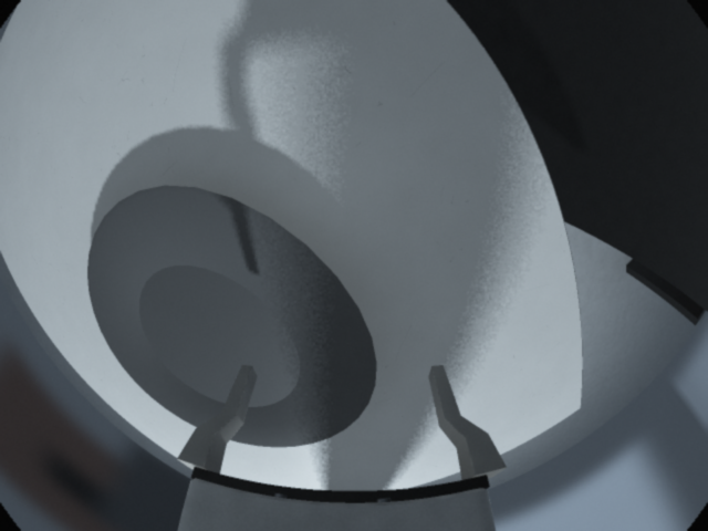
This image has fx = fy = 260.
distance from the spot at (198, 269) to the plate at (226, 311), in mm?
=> 31 mm
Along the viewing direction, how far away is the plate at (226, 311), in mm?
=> 148 mm
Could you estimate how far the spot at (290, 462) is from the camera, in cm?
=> 24.4 cm
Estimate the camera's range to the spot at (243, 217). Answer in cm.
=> 11.1 cm
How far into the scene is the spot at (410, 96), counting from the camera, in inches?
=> 4.0 in
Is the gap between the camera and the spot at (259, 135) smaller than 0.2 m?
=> Yes
